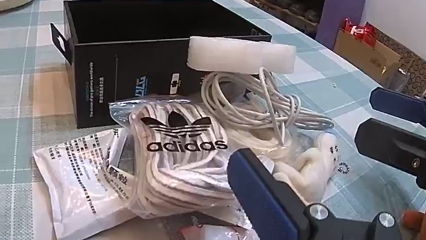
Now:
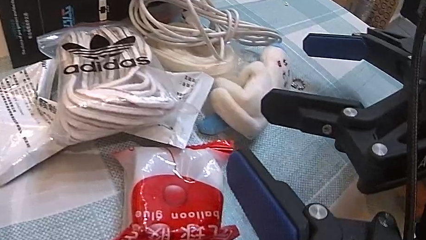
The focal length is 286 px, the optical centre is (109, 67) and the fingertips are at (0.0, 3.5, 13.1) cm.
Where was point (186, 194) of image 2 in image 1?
out of view
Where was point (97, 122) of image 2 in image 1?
[177, 201]
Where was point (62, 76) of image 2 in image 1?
[142, 151]
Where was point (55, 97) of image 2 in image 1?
[128, 167]
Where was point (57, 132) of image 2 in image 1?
[135, 206]
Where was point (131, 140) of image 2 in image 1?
[199, 218]
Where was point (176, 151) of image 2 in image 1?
[241, 231]
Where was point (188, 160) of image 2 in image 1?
[251, 239]
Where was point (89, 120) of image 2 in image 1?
[171, 199]
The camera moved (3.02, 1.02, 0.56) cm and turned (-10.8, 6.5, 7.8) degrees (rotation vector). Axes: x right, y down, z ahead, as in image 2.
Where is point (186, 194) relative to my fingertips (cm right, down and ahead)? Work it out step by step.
Same point in image 1: out of view, so can't triangulate
Depth by eye ≈ 11.5 cm
Right of the camera ≈ 3.5 cm
Down from the camera ≈ 5.6 cm
Offset = (right, down, depth) - fingertips = (3.5, 5.6, 11.5) - (0.0, 3.5, 13.1) = (3.5, 2.1, -1.6) cm
If I closed now, would that point be between the fingertips? maybe
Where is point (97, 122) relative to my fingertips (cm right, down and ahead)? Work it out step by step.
Same point in image 1: (177, 201)
Lens distortion: too large to triangulate
Depth by eye ≈ 13.1 cm
Right of the camera = (x - centre x) * depth / focal length = (97 - 109) * 13.1 / 286 = -0.5 cm
Down from the camera = (y - centre y) * depth / focal length = (122 - 67) * 13.1 / 286 = 2.5 cm
Offset = (right, down, depth) - fingertips = (-0.5, 2.5, 13.1) - (0.0, 3.5, 13.1) = (-0.5, -1.0, 0.0) cm
If I closed now, would that point be between the fingertips? yes
